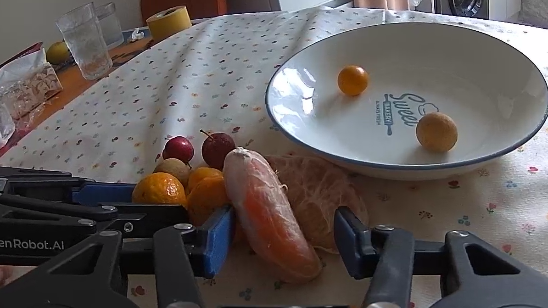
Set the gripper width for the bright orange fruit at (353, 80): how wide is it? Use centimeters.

2.6 cm

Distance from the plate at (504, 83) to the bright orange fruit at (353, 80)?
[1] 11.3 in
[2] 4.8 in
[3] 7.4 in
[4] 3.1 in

2

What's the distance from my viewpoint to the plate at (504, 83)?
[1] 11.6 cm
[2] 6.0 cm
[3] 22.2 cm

3

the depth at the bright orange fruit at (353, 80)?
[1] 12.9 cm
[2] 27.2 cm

2

